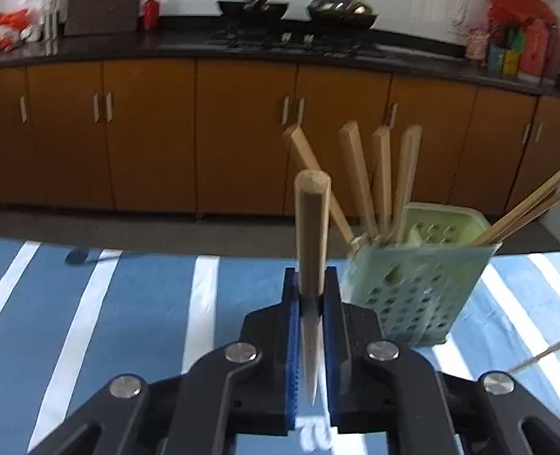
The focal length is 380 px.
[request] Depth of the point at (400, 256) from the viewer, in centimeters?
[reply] It's roughly 29 centimeters from the lens.
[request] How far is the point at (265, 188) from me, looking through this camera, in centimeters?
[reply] Somewhere near 153 centimeters.
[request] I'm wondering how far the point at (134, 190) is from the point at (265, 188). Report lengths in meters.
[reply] That's roughly 0.56 meters.
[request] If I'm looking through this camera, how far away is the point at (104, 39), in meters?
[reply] 1.38 meters from the camera.
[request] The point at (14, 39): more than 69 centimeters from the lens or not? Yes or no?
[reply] Yes
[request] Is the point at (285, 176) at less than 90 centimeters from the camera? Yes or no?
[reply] No
